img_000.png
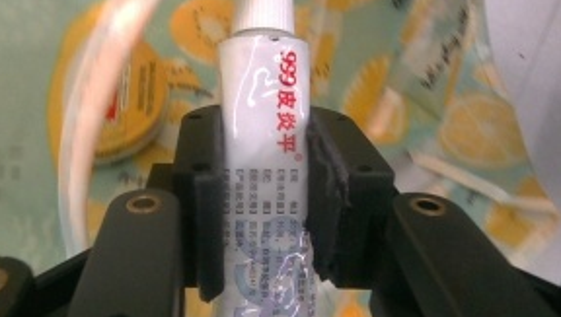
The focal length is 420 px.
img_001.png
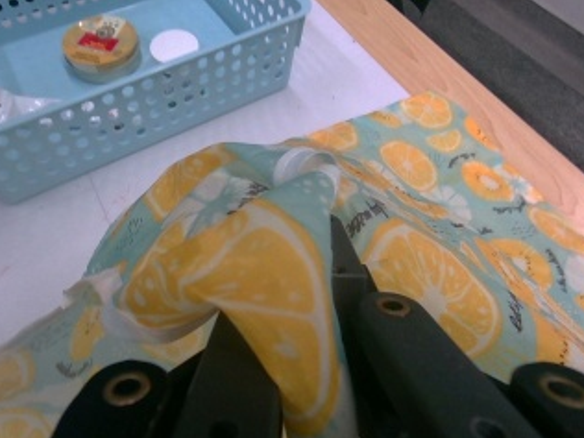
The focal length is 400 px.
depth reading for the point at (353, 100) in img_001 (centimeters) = 39
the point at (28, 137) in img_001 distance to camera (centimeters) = 26
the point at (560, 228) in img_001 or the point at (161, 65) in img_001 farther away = point at (560, 228) in img_001
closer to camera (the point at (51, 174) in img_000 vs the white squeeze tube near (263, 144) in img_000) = white squeeze tube near (263, 144) in img_000
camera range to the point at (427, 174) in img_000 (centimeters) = 24
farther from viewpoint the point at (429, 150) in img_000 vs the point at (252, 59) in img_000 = point at (429, 150) in img_000
